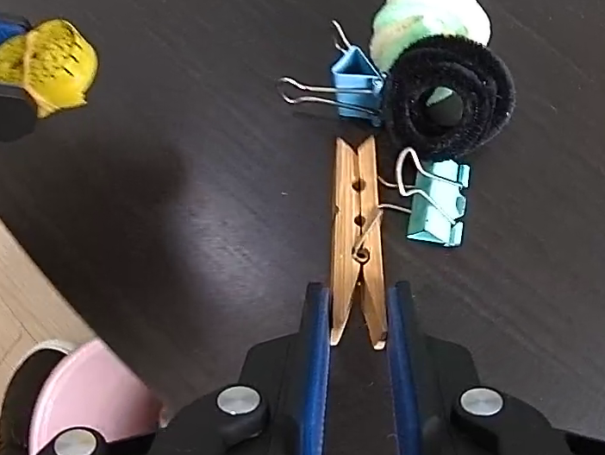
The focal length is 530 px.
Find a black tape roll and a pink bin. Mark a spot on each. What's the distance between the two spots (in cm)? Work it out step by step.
Black tape roll: pixel (451, 63), depth ~ 14.3 cm
Pink bin: pixel (92, 391), depth ~ 33.8 cm
Difference in the image plane ~ 29.5 cm
Depth difference = 33.8 - 14.3 = 19.5 cm
Total distance = sqrt(difference in the image plane**2 + depth difference**2) = sqrt(29.5**2 + 19.5**2) = 35.4 cm
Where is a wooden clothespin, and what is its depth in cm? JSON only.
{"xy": [355, 247], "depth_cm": 13.2}
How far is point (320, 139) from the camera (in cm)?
16.8
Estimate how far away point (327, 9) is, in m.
0.185
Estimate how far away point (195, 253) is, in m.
0.155
